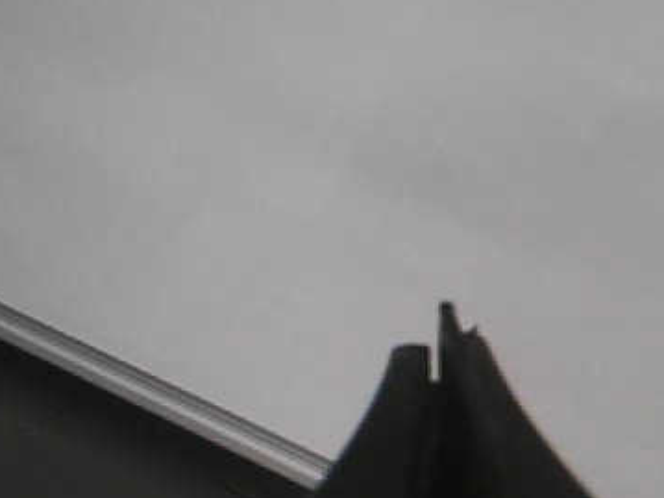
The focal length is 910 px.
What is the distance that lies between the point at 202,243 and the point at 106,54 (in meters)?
0.09

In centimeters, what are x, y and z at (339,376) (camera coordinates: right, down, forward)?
(0.4, 5.6, 40.9)

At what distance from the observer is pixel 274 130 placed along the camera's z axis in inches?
15.19

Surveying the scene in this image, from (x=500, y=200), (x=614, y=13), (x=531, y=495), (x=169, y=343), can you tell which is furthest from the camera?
(x=169, y=343)

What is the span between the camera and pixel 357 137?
0.37 m

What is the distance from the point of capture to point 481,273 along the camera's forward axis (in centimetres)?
36.6

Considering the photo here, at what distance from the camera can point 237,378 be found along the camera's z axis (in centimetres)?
43.1

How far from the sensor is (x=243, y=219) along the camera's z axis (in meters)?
0.40

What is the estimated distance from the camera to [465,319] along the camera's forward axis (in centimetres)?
37.4

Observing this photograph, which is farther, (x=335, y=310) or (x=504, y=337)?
(x=335, y=310)

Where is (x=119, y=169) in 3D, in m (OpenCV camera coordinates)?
(-0.095, -0.036, 0.421)

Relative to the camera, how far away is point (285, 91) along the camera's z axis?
378mm

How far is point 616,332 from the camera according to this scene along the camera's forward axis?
1.151ft

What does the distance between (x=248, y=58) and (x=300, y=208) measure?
6.7 centimetres

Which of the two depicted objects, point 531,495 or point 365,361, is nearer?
point 531,495

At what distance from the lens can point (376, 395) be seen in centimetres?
10.1

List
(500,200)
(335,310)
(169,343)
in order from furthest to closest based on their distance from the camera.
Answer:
(169,343)
(335,310)
(500,200)

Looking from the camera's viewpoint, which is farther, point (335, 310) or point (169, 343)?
point (169, 343)

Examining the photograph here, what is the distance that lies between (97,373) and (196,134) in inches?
5.30

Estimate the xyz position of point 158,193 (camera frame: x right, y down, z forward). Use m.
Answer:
(-0.077, -0.025, 0.417)

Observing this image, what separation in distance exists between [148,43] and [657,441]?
0.875 ft

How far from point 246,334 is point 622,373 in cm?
16.6

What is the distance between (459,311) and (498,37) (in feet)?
0.37
